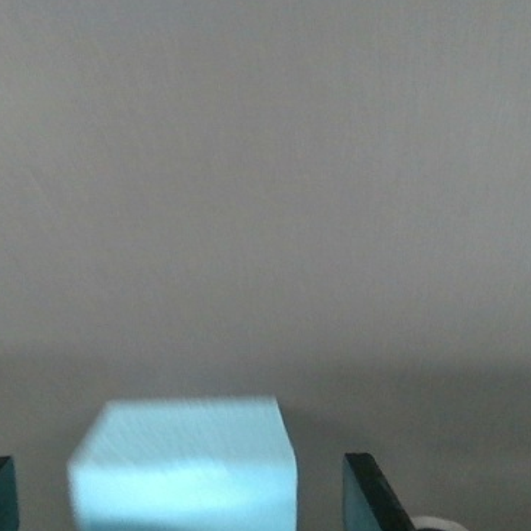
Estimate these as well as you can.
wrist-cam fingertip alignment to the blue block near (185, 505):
Right by 0.1 cm, down by 0.2 cm
